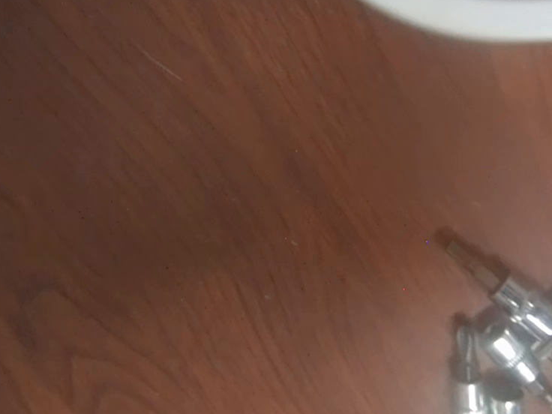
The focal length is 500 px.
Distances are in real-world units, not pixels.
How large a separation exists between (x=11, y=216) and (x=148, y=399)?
72mm

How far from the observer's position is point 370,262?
0.517 ft

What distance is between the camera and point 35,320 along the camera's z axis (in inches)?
7.57

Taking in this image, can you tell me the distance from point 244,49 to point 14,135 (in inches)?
3.12

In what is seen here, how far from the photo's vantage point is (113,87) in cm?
17.2

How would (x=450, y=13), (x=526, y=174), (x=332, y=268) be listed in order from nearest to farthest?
(x=450, y=13) < (x=526, y=174) < (x=332, y=268)

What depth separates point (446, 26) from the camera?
0.266 ft

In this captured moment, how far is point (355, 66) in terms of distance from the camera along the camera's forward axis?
150 mm

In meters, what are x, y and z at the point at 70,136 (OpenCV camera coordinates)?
(-0.062, -0.021, 0.178)

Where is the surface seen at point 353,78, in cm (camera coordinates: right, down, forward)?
(2.4, -3.6, 15.1)

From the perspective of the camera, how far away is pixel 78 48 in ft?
0.57

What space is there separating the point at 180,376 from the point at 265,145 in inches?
3.14

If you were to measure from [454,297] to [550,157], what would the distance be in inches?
1.97

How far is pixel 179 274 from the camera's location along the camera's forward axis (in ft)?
0.58

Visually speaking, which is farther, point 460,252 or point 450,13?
point 460,252

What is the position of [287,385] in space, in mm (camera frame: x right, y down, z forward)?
(5, 56, 171)

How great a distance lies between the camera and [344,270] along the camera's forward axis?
0.526ft

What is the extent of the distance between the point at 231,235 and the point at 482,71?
0.300 feet

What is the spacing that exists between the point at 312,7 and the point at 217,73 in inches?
1.35

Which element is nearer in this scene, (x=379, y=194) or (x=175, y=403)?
(x=379, y=194)

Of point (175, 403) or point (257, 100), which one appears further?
point (175, 403)

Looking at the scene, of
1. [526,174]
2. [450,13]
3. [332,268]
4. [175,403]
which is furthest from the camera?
[175,403]

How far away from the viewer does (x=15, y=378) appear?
198 mm
